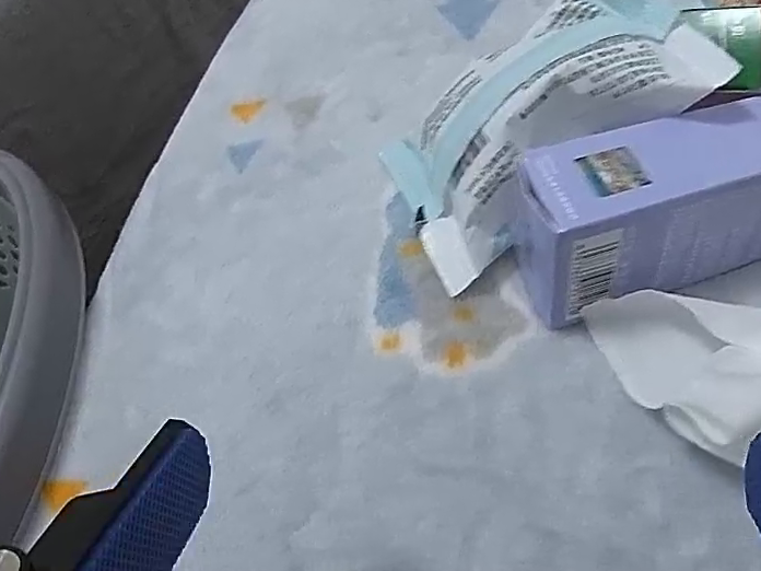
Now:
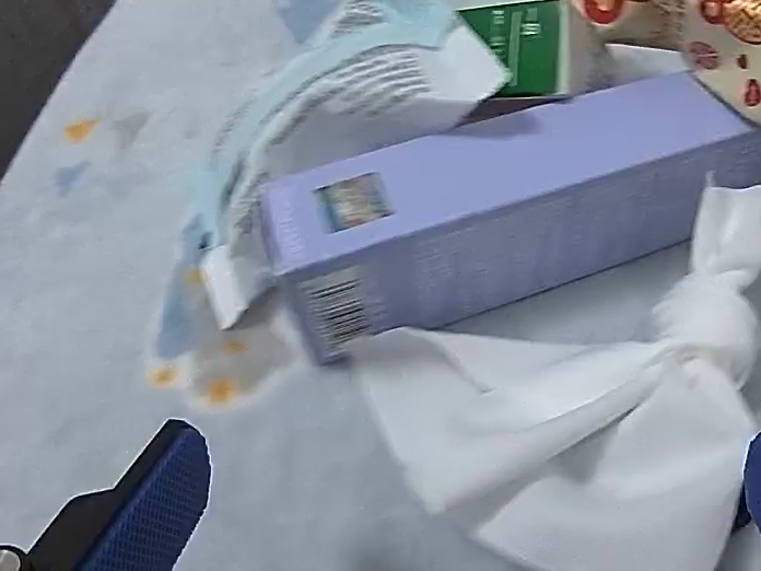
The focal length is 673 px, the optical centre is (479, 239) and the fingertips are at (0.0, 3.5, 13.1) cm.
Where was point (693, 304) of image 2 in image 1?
out of view
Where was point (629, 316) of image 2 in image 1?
out of view
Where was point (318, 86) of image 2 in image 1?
[564, 67]
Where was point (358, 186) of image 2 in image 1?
[613, 158]
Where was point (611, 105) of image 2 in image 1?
out of view
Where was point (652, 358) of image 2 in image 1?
out of view
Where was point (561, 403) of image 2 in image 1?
out of view
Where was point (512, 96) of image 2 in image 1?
[731, 88]
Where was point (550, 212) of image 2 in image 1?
out of view
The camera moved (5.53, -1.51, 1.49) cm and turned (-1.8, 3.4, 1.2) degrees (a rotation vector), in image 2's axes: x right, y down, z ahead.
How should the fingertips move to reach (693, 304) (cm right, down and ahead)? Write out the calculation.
Same point in image 1: out of view, so can't triangulate
Depth ≈ 16.4 cm
Right of the camera ≈ 5.4 cm
Down from the camera ≈ 1.6 cm
Offset = (right, down, depth) - fingertips = (5.4, 1.6, 16.4) - (0.0, 3.5, 13.1) = (5.4, -1.9, 3.3) cm
Between the fingers? no
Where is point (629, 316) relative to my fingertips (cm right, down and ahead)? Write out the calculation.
Same point in image 1: out of view, so can't triangulate
Depth ≈ 19.2 cm
Right of the camera = (x - centre x) * depth / focal length = (629 - 479) * 19.2 / 673 = 4.3 cm
Down from the camera = (y - centre y) * depth / focal length = (316 - 239) * 19.2 / 673 = 2.2 cm
Offset = (right, down, depth) - fingertips = (4.3, 2.2, 19.2) - (0.0, 3.5, 13.1) = (4.3, -1.3, 6.1) cm
Between the fingers? no
